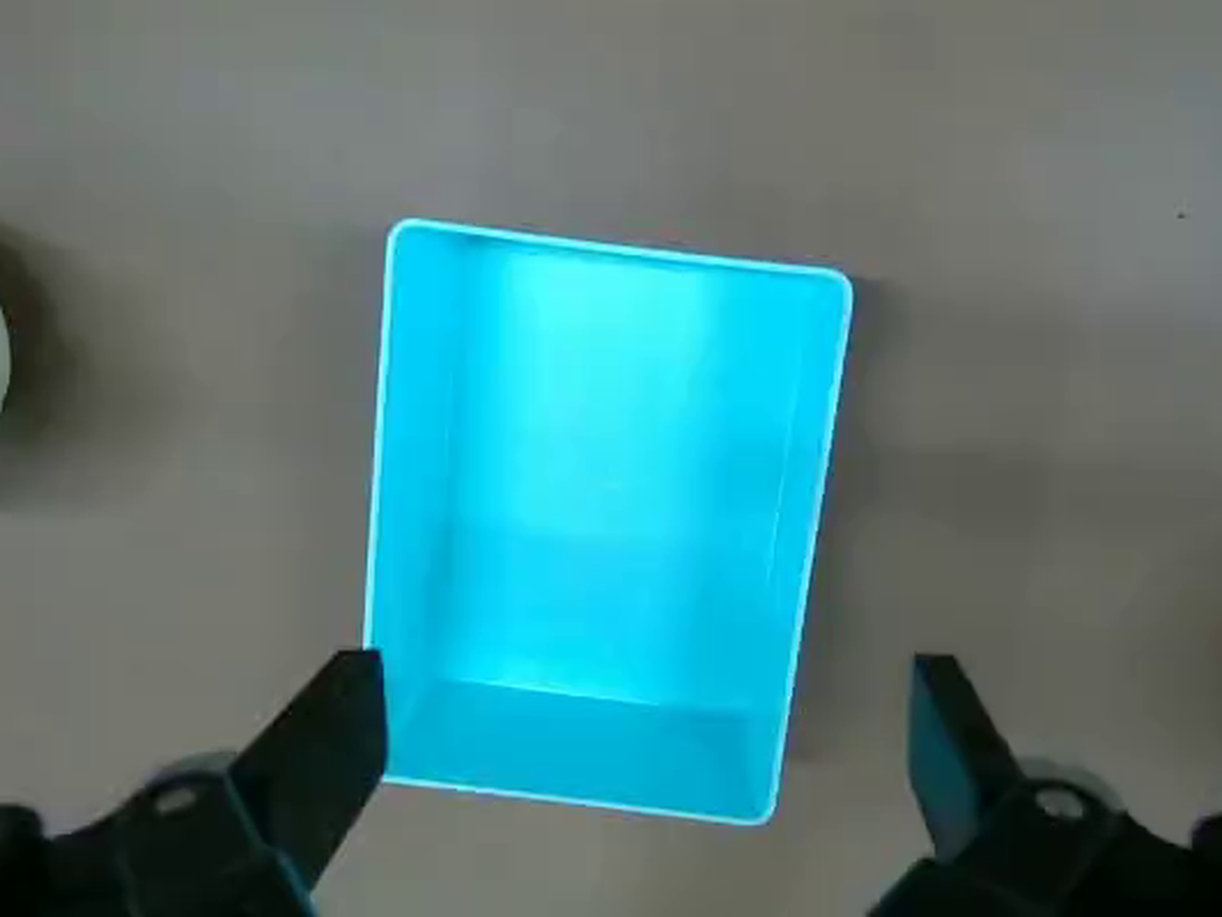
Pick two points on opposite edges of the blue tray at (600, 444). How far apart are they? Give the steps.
True size: about 32.8 cm
Edges: (556, 799), (622, 247)
Size in the image = sqrt((622 - 556)^2 + (799 - 247)^2) = 556 px
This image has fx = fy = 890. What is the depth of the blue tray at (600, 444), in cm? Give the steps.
Depth = focal length * true size / size in the image = 890 * 32.8 / 556 = 52.5 cm
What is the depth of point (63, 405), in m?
0.57
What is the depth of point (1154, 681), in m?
0.60
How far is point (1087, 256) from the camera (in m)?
0.55
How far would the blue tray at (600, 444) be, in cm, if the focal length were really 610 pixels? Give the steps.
Depth = focal length * true size / size in the image = 610 * 32.8 / 556 = 36.0 cm
